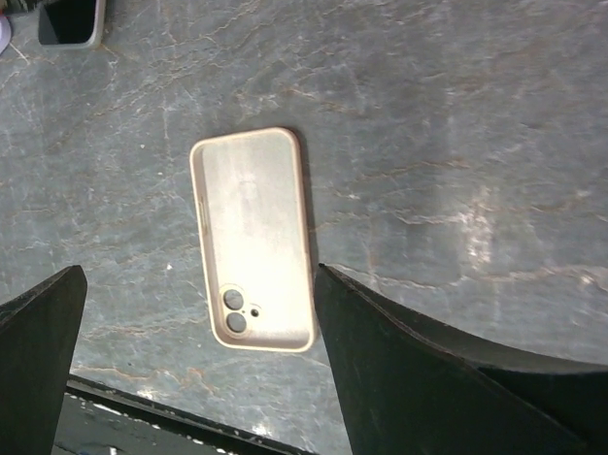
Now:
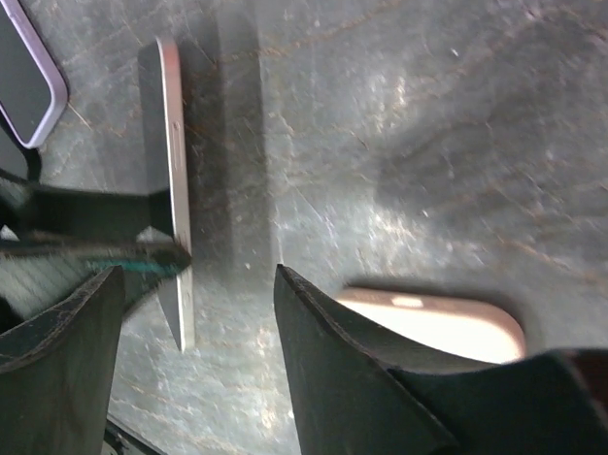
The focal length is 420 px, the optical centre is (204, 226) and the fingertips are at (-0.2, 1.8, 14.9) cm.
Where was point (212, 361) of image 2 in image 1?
[109, 242]
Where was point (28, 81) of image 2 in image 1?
out of view
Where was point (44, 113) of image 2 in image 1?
out of view
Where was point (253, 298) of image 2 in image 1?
[144, 172]
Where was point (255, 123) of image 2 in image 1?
[153, 40]
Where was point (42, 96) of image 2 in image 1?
out of view
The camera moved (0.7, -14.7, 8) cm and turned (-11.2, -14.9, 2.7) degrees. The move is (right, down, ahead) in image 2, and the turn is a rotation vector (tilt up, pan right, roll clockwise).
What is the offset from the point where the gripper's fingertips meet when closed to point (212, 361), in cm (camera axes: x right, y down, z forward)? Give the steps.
Same point in image 1: (109, 242)
Lens distortion: small
With the camera's turn undone = (109, 242) rotated by (11.2, 14.9, -2.7) degrees = (219, 161)
Disparity in y = 161 − 361 = -200 px
Pixels from centre = 161 − 226 = -65 px
Depth = (focal length × move down − pixels from centre × move ahead) ÷ disparity = (420 × (-14.7) − (-65) × 8) ÷ (-200) = (-6174 − (-520)) ÷ (-200) = -5654 ÷ (-200) = 28.3 cm
Right of the camera = (x − centre x) × depth ÷ focal length = (212 − 204) × 28.3 ÷ 420 = 0.5 cm
Down from the camera = (y − centre y) × depth ÷ focal length = (361 − 226) × 28.3 ÷ 420 = 9.1 cm
Offset = (right, down, depth) − fingertips = (0.5, 9.1, 28.3) − (-0.2, 1.8, 14.9) = (0.7, 7.3, 13.4) cm
Is that point where the fingertips would close? no
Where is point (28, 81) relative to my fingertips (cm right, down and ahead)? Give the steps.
Same point in image 1: out of view, so can't triangulate
Estimated depth ≈ 28.7 cm
Right of the camera ≈ -12.1 cm
Down from the camera ≈ -10.1 cm
Offset = (right, down, depth) − fingertips = (-12.1, -10.1, 28.7) − (-0.2, 1.8, 14.9) = (-11.9, -11.9, 13.8) cm
Is that point where the fingertips would close? no
